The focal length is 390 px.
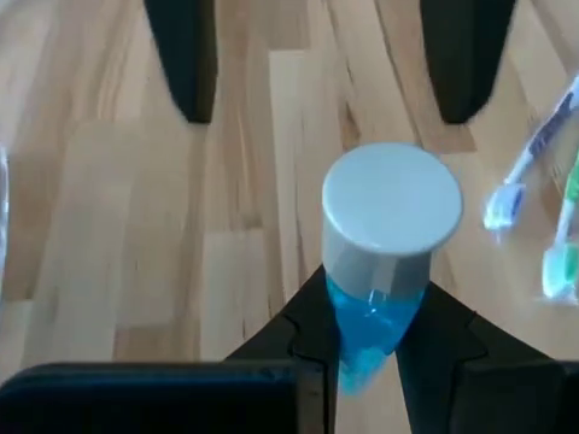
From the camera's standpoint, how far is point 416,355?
7.4 cm

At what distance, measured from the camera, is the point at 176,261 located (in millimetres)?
224

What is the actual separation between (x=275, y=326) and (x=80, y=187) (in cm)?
22.0

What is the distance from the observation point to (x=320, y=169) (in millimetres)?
246

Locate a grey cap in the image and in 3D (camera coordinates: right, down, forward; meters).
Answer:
(386,241), at (0.015, 0.004, 0.057)

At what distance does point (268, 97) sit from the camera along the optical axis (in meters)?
0.275

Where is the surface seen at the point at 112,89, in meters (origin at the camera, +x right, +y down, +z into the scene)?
(-0.122, -0.088, 0.283)

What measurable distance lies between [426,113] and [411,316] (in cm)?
22.1

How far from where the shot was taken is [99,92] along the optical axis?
283 millimetres

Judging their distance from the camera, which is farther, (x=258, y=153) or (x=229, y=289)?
(x=258, y=153)

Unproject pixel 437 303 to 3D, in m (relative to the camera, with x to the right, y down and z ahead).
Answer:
(0.030, 0.017, 0.077)

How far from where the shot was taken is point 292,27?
306mm

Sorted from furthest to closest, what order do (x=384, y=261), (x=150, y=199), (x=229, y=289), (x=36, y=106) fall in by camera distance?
(x=36, y=106), (x=150, y=199), (x=229, y=289), (x=384, y=261)

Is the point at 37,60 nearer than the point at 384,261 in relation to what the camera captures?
No

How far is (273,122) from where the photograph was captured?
26.4 cm

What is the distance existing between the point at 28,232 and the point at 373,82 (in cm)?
23.8

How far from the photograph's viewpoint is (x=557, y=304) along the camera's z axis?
19.9 centimetres

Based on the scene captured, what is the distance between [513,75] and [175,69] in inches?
11.47
